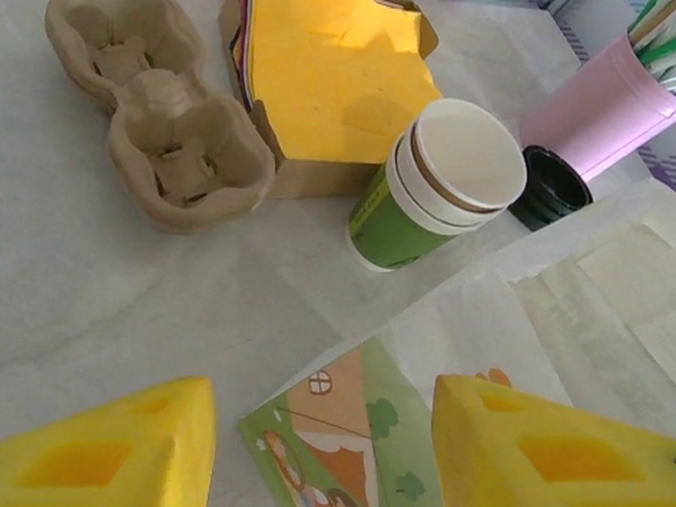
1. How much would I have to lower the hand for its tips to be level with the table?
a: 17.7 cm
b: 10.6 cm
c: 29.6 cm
c
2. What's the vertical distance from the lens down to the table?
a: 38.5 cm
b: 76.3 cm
a
